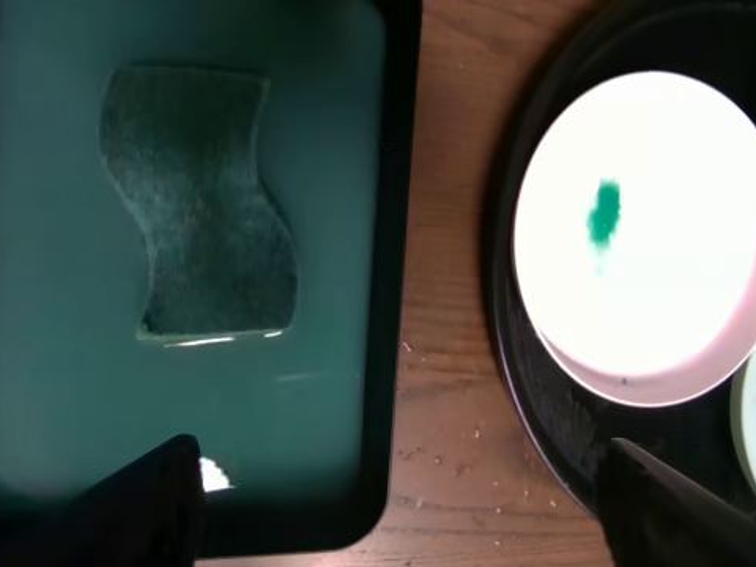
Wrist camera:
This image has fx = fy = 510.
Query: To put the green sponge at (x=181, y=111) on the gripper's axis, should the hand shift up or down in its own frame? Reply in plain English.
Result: Go up.
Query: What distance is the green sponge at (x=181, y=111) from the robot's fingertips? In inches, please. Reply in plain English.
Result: I estimate 7.9 inches.
